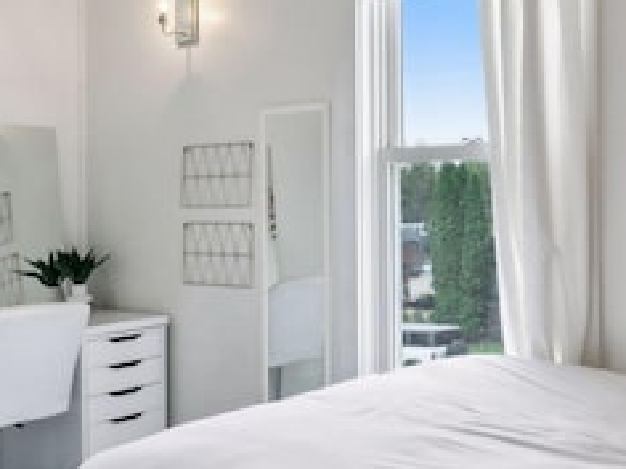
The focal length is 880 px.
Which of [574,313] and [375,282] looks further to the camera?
[375,282]

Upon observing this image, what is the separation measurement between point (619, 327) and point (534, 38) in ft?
2.98

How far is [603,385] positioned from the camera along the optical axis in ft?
7.00

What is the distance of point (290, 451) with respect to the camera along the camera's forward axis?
164 centimetres

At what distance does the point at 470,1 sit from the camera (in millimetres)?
2967

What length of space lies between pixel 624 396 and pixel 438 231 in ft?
3.90

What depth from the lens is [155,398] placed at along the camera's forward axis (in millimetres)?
3882

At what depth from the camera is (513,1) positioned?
2.59m

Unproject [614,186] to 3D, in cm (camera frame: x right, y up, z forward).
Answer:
(89, 14, 248)

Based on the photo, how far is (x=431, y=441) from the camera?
1.71m

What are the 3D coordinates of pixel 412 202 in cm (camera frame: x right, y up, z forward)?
(37, 12, 317)

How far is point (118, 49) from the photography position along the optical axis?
164 inches

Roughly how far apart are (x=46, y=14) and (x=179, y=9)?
0.75 m

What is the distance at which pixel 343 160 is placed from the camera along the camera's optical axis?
3261 millimetres

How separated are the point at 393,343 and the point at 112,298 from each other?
1.56m

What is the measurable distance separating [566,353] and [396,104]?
3.78ft

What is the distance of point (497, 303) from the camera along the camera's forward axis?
2.95m

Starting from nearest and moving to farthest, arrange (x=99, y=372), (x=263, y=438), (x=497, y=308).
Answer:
(x=263, y=438) < (x=497, y=308) < (x=99, y=372)

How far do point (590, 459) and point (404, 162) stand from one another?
5.67 ft

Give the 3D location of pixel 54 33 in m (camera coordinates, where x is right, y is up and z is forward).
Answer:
(-1.13, 0.91, 4.28)

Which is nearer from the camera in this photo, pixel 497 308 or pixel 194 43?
pixel 497 308

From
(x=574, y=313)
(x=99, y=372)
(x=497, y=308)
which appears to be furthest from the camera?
(x=99, y=372)

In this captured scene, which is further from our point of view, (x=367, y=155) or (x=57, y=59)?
(x=57, y=59)
